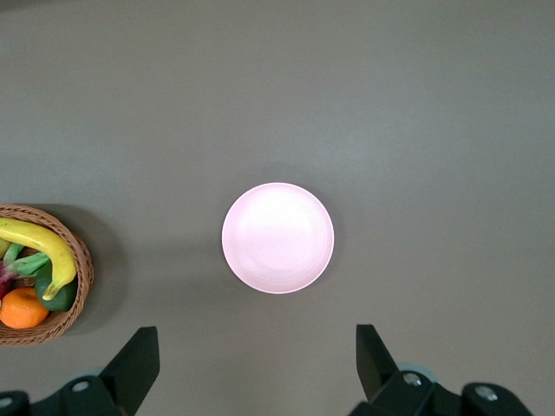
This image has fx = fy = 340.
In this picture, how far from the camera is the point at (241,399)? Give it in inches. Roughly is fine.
About 25 inches.
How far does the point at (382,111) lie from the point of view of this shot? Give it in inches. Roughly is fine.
About 23 inches.
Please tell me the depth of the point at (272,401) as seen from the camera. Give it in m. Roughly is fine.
About 0.64 metres.
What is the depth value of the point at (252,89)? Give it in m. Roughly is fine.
About 0.60 metres.
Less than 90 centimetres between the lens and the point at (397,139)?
Yes.
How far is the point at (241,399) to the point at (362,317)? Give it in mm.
About 280 millimetres.
